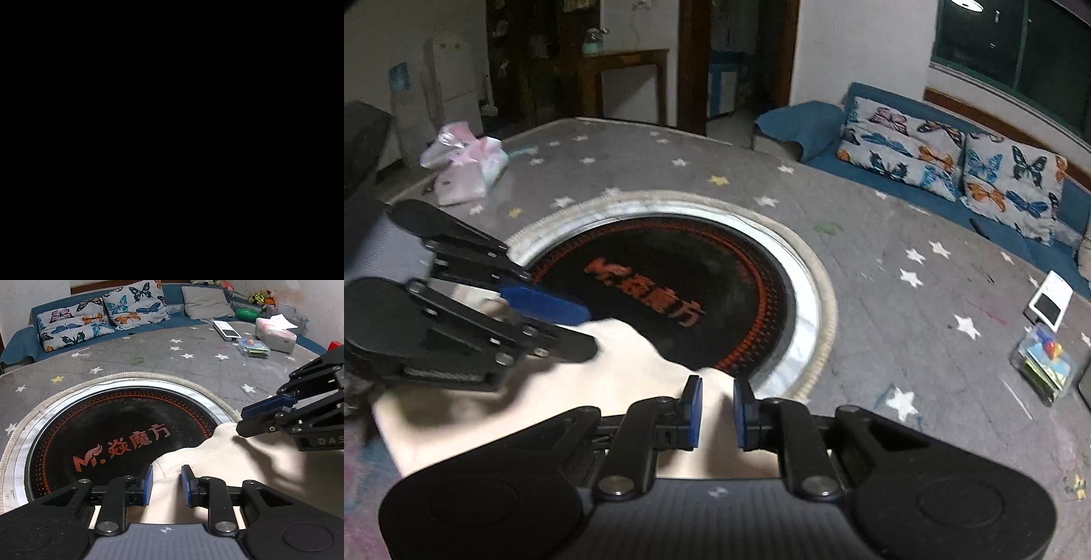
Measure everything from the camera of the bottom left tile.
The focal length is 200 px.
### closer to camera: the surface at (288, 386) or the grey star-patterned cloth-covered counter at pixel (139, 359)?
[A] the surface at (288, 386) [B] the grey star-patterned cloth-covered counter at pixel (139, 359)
[A]

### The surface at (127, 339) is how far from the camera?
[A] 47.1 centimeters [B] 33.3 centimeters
[A]

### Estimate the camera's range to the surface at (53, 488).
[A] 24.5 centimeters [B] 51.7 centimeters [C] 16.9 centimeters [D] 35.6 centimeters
[C]

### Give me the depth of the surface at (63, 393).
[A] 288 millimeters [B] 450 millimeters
[A]

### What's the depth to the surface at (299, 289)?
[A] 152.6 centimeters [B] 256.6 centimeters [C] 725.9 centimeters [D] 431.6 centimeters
[A]

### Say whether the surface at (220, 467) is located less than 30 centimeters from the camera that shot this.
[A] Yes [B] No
[A]

